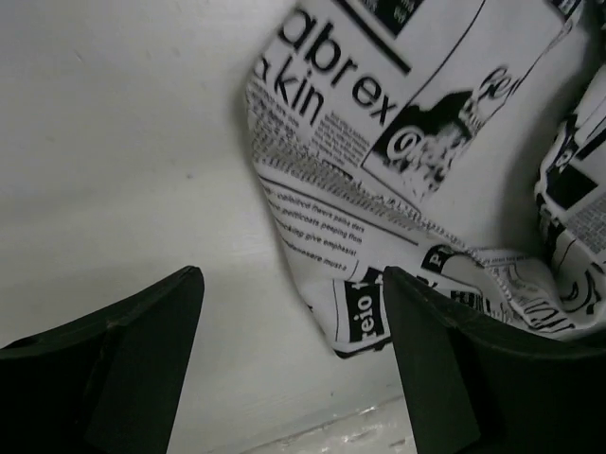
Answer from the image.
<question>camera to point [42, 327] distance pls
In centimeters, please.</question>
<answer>I'd say 19.7cm.</answer>
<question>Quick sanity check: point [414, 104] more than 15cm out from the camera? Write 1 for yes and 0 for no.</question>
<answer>1</answer>
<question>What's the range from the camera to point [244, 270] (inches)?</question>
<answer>Close to 9.1in.</answer>
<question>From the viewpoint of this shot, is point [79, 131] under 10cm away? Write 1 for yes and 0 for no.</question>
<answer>0</answer>
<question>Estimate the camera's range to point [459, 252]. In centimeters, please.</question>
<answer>Around 26.7cm.</answer>
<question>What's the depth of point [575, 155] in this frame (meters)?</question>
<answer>It's roughly 0.295m from the lens.</answer>
